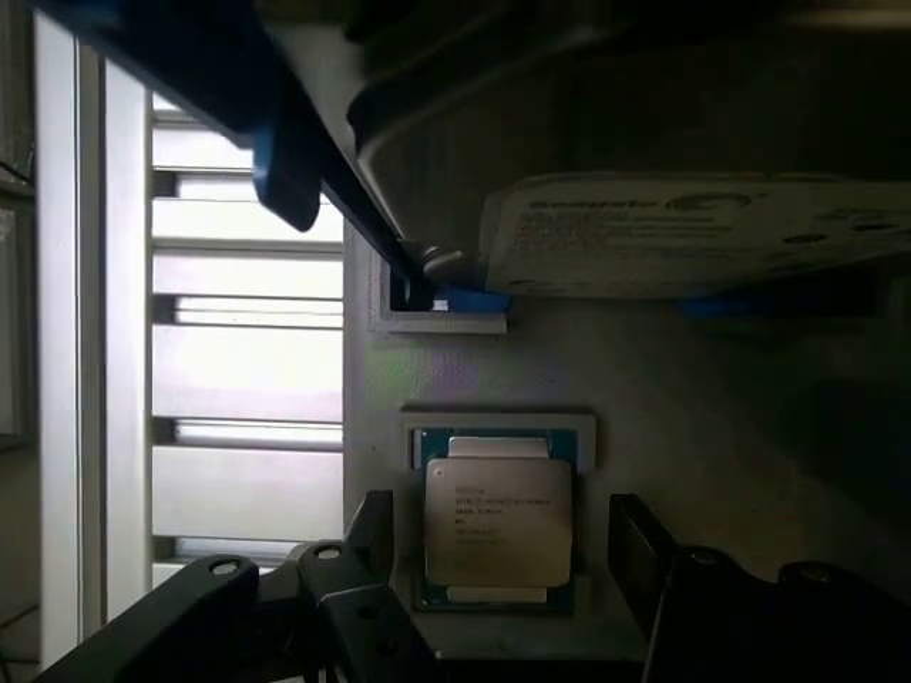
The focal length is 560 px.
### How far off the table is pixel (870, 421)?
1.7 cm.

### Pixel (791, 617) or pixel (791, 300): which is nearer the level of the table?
Pixel (791, 300).

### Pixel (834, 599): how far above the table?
8.1 cm.

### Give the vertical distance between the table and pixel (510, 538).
1.6 cm.

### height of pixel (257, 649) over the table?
8.3 cm.

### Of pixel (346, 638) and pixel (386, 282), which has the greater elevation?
Pixel (346, 638).

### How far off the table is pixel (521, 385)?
0.0 cm.

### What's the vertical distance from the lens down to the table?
17.3 cm.

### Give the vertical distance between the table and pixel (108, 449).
0.0 cm.

